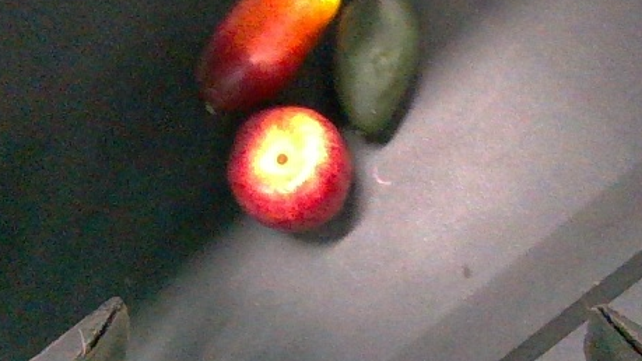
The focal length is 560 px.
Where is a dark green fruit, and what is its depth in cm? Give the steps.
Position in the image: (375, 58)
Edges: (333, 62), (418, 62)
Size in pixels = 418 - 333 = 85 px
True size ≈ 5.6 cm
Depth = focal length × true size / size in pixels = 560 × 5.6 / 85 = 36.9 cm
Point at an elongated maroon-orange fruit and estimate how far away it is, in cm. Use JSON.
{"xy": [265, 37], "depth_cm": 37.2}
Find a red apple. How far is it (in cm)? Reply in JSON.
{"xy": [291, 168], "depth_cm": 32.7}
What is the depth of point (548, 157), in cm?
35.8
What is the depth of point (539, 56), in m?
0.375
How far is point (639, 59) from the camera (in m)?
0.361
